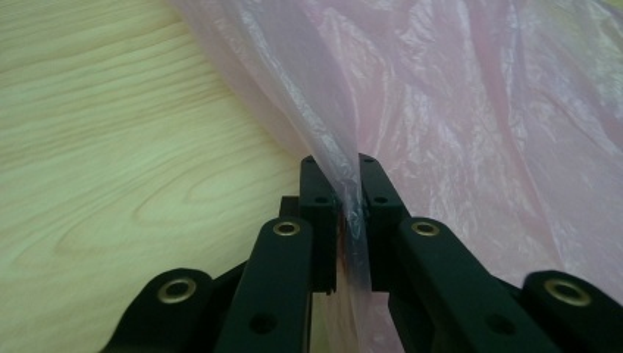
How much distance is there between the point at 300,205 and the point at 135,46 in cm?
16.6

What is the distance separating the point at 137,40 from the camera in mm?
187

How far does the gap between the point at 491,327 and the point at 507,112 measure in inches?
6.52

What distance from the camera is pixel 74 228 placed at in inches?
5.47

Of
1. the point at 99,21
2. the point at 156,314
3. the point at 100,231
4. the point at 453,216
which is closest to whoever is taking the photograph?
the point at 156,314

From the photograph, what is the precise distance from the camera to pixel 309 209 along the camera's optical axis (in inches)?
3.26

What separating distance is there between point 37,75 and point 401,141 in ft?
0.666

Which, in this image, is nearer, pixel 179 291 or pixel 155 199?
pixel 179 291

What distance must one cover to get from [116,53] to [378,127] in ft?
0.509

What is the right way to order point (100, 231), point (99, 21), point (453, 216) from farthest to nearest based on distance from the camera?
point (99, 21) → point (453, 216) → point (100, 231)

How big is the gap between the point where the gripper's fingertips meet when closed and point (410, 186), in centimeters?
6.5

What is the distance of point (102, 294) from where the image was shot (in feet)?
0.422

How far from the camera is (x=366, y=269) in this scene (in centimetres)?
8.8

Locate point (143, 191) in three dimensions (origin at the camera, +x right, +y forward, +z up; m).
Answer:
(-0.077, 0.146, -0.007)

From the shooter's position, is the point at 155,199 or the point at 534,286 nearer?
the point at 534,286

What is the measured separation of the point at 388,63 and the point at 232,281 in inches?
6.05

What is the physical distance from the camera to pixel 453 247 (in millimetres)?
69

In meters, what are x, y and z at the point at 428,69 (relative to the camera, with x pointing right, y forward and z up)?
(0.068, 0.184, 0.062)

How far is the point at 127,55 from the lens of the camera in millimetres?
182

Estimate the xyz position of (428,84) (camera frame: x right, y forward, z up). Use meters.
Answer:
(0.067, 0.181, 0.053)

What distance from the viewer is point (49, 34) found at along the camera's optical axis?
184 millimetres

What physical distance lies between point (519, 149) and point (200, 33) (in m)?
0.184

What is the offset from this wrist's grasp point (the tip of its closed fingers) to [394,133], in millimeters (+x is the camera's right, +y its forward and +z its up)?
(35, 57, 31)

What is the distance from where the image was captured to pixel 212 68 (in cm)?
17.9

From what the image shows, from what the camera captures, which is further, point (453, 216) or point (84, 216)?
point (453, 216)

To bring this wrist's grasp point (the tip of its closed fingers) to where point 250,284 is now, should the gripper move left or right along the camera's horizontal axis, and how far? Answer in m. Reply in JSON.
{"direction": "left", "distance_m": 0.021}

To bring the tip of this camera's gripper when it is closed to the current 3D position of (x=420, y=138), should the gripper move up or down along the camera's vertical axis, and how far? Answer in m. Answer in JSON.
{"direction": "up", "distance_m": 0.028}
